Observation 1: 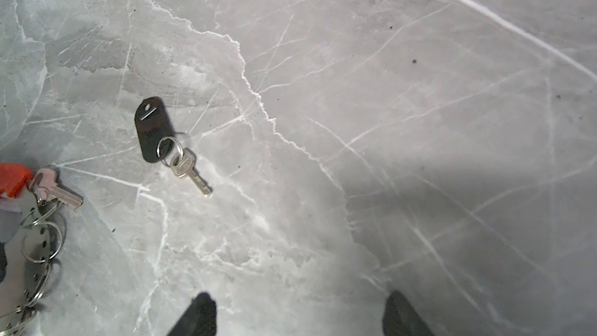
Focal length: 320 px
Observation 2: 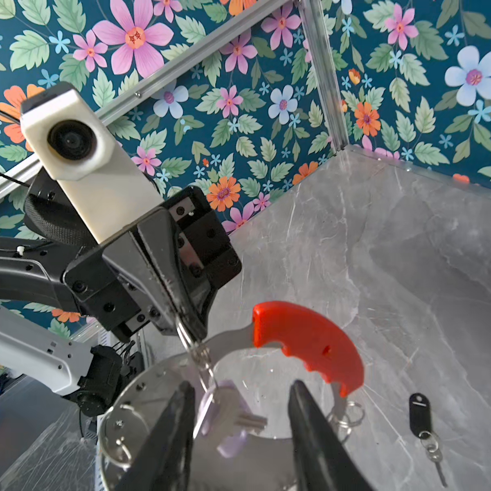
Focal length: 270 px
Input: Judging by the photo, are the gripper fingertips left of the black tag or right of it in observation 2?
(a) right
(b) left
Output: b
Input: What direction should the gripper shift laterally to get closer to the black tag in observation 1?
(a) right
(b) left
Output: b
